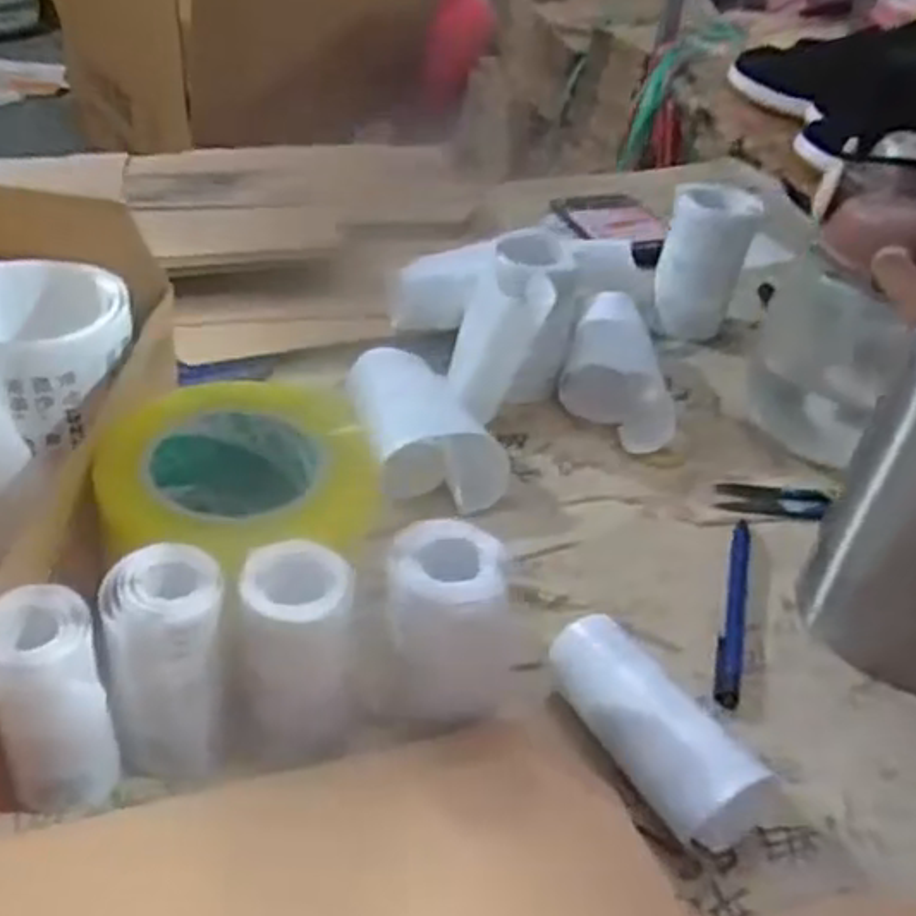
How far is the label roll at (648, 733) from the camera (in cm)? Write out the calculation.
Edge pixels: (552, 640), (751, 831)
Real span across the line of sight ≈ 11.6 cm
Apparent span = √((751 - 552)² + (831 - 640)²) = 276 px
Focal length ≈ 1060 px
Distance = focal length × real span / apparent span = 1060 × 11.6 / 276 = 44.6 cm
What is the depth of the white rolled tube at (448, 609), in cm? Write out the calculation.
Edge pixels: (436, 519), (460, 720)
Real span across the line of sight ≈ 8.3 cm
Apparent span = √((460 - 436)² + (720 - 519)²) = 202 px
Distance = focal length × real span / apparent span = 1060 × 8.3 / 202 = 43.6 cm
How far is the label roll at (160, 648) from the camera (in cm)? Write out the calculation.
Edge pixels: (160, 543), (160, 779)
Real span across the line of sight ≈ 9.4 cm
Apparent span = 779 - 543 = 236 px
Distance = focal length × real span / apparent span = 1060 × 9.4 / 236 = 42.2 cm
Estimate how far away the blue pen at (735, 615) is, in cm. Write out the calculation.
Edge pixels: (741, 519), (725, 710)
Real span across the line of sight ≈ 9.5 cm
Apparent span = √((741 - 725)² + (710 - 519)²) = 192 px
Distance = focal length × real span / apparent span = 1060 × 9.5 / 192 = 52.4 cm
